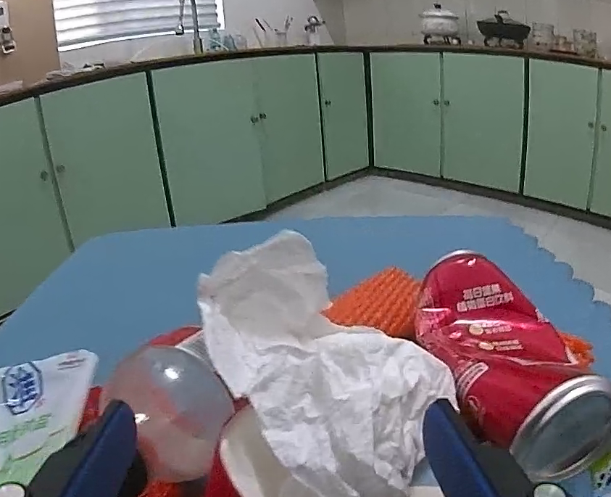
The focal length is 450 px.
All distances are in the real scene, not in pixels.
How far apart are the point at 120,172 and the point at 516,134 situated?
1736 mm

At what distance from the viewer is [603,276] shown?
1349 mm

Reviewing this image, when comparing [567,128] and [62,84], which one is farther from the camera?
[567,128]

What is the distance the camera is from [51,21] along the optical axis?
1310 mm

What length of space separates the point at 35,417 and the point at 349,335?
18.3 cm

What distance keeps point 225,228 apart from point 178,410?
40.0cm

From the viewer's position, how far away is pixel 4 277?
4.068ft

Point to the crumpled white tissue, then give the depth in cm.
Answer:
(321, 390), 13.5 cm

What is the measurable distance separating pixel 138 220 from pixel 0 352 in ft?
4.37

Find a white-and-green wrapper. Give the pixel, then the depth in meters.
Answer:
(17, 412), 0.212 meters

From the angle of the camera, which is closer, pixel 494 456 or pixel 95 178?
pixel 494 456

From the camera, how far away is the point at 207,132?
1.71 m

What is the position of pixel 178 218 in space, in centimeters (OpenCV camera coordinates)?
(-49.8, -12.6, 171.6)

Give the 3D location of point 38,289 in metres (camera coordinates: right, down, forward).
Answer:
(-0.292, 0.038, 0.427)

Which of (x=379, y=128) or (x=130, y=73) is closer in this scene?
(x=130, y=73)

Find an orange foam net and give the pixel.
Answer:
[376,300]

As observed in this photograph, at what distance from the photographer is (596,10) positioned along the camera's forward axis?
1.78 m

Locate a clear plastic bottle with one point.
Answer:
(170, 406)

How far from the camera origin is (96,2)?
1684mm

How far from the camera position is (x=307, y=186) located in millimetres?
2219

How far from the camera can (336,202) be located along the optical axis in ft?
7.16

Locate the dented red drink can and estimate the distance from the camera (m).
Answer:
(496, 355), 0.191 m
